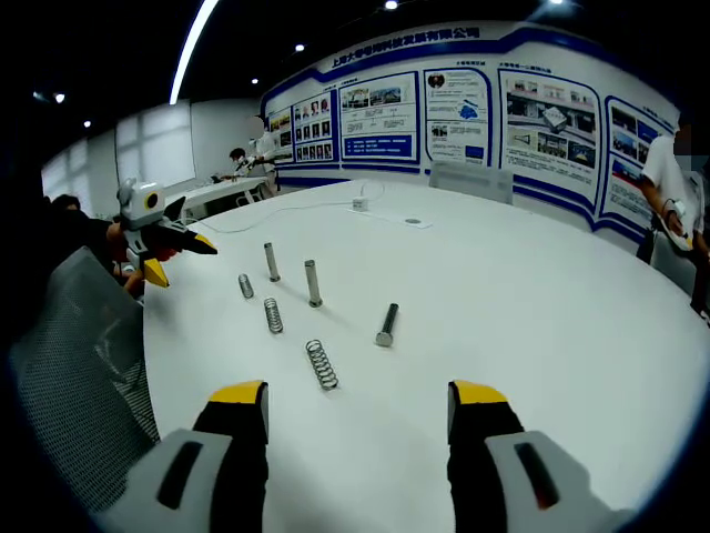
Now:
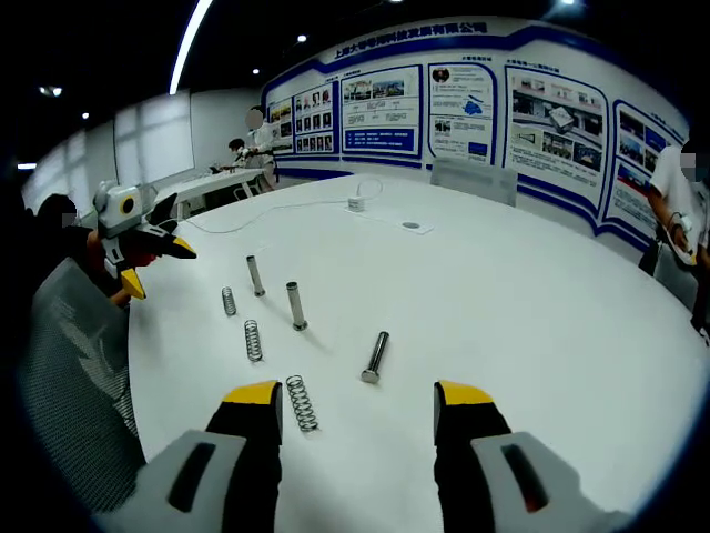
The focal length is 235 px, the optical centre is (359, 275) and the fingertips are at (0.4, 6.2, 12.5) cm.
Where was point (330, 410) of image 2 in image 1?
[348, 372]
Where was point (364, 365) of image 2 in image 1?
[378, 330]
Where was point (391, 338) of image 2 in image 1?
[400, 310]
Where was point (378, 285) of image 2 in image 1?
[386, 270]
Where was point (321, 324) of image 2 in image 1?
[335, 302]
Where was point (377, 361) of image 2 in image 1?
[390, 325]
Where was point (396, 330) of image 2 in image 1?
[404, 304]
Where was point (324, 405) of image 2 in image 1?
[342, 368]
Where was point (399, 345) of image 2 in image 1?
[408, 316]
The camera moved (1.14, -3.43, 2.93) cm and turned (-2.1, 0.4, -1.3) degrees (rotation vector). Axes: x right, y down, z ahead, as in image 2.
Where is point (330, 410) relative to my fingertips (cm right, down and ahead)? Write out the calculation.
In image 1: (348, 372)
Lens distortion: too large to triangulate
Depth ~ 17.2 cm
Right of the camera ~ -2.4 cm
Down from the camera ~ 11.3 cm
From the fingertips = (right, down, depth) - fingertips = (-2.4, 11.3, 17.2) - (0.4, 6.2, 12.5) = (-2.8, 5.1, 4.7) cm
If I closed now, would that point be between the fingertips? no
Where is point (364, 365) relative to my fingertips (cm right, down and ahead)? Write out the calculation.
In image 1: (378, 330)
Lens distortion: too large to triangulate
Depth ~ 21.2 cm
Right of the camera ~ 0.5 cm
Down from the camera ~ 8.6 cm
From the fingertips = (right, down, depth) - fingertips = (0.5, 8.6, 21.2) - (0.4, 6.2, 12.5) = (0.1, 2.4, 8.7) cm
If I closed now, would that point be between the fingertips? no
